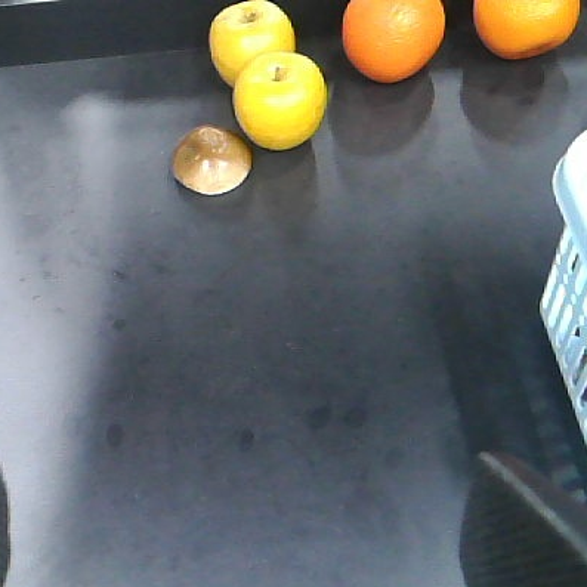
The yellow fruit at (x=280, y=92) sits 0.61 m from the camera.
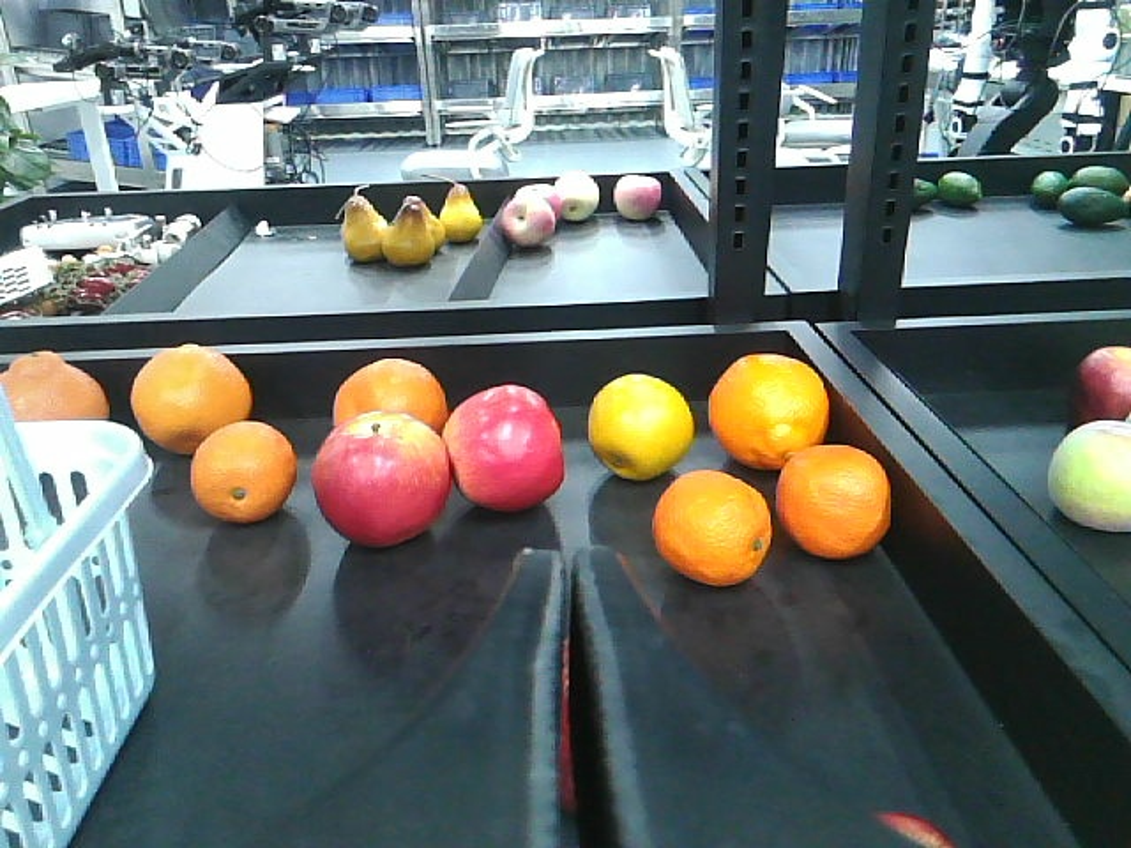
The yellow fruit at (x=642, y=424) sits 0.67 m from the camera.
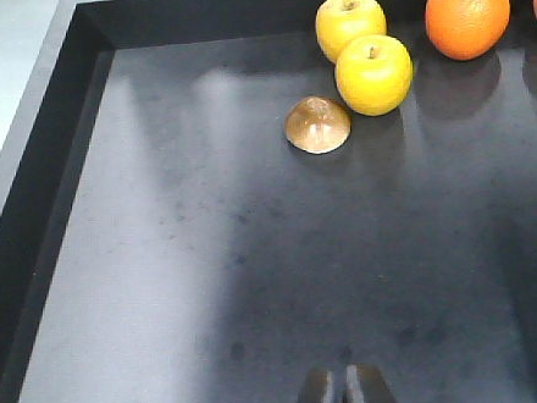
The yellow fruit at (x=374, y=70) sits 0.61 m from the camera.
